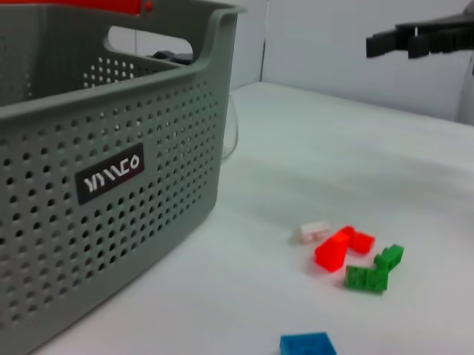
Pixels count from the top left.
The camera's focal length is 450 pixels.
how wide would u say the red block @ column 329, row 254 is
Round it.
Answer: 3 centimeters.
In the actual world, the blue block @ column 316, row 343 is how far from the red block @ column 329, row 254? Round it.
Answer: 10 centimeters.
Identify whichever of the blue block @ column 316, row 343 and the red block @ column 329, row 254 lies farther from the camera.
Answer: The red block.
